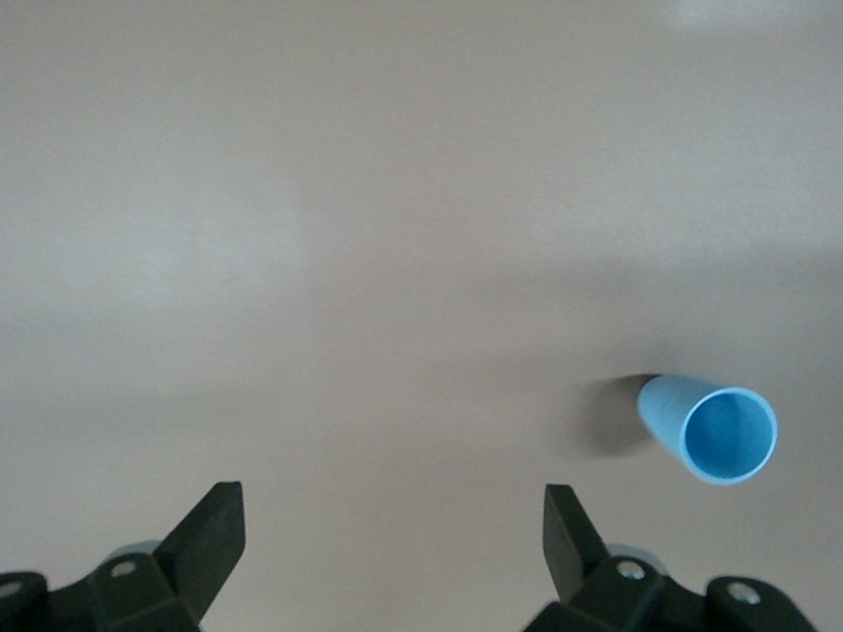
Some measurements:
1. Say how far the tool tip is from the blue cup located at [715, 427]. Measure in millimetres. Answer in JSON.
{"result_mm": 415}
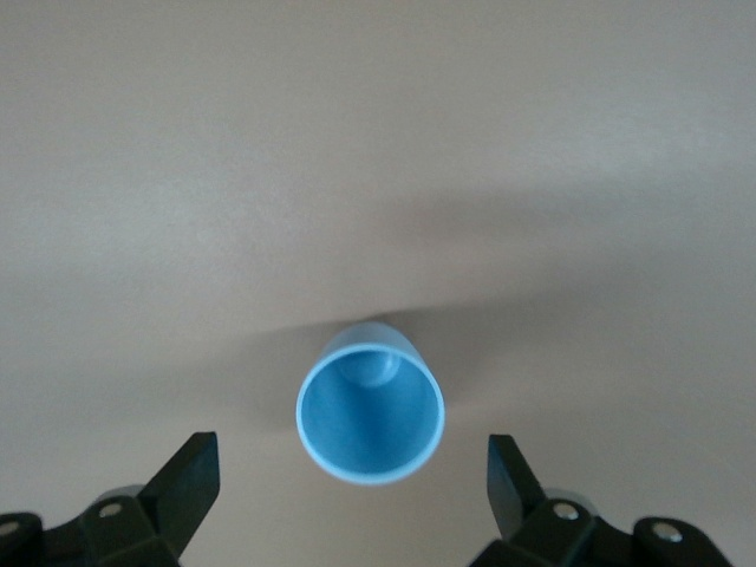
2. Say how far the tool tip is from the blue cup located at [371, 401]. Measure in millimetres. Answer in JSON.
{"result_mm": 162}
